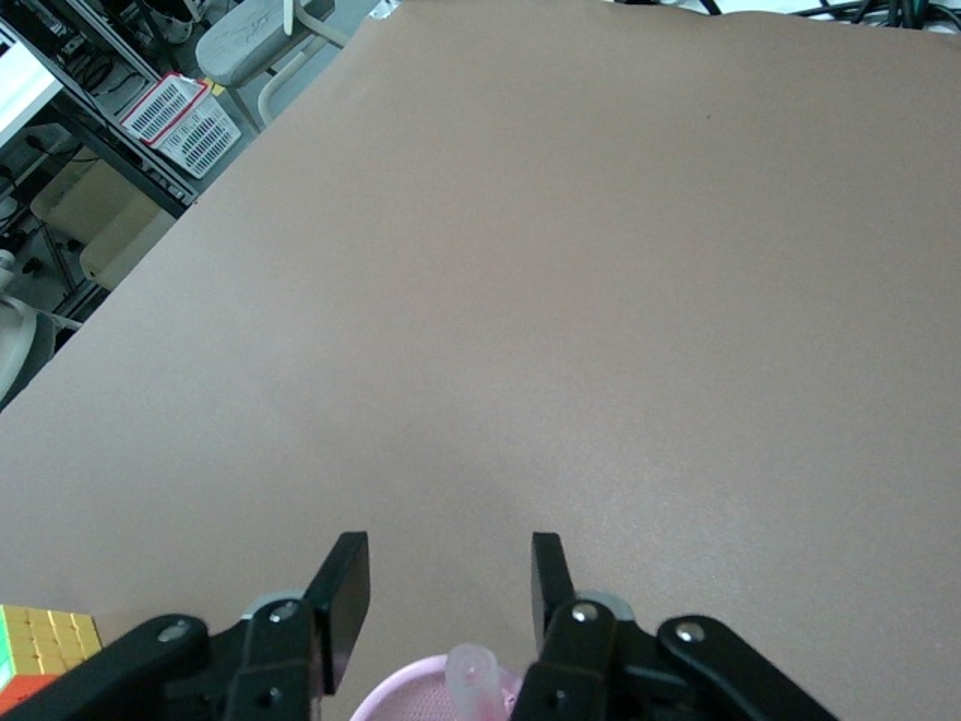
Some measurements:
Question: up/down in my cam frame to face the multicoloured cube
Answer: down

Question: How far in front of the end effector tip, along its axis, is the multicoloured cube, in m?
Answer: 0.176 m

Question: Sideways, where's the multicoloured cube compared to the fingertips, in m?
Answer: 0.259 m left

